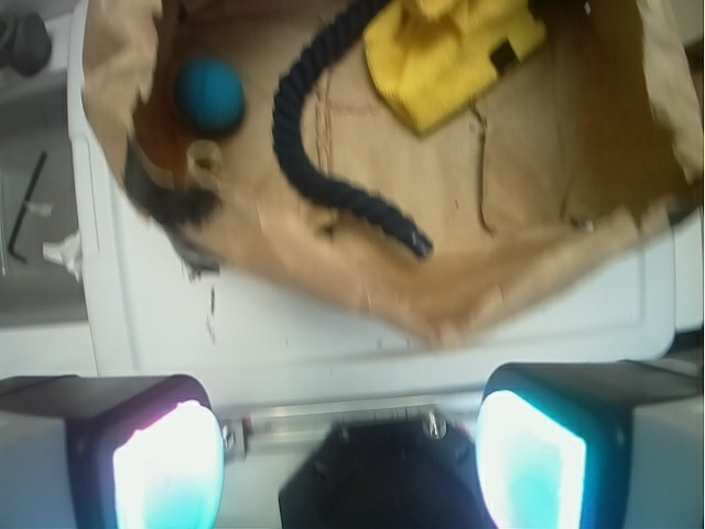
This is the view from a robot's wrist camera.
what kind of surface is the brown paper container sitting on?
a white, smooth surface
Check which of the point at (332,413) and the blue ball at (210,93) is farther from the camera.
Looks like the point at (332,413).
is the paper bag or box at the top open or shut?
it's open
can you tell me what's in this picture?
a gripper with two glowing fingertips is above an open brown paper container holding a blue ball, a dark twisted rope-like thing and something yellow and fabric-like.
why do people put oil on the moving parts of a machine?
it cuts down friction so the parts move smoothly and wear out more slowly.
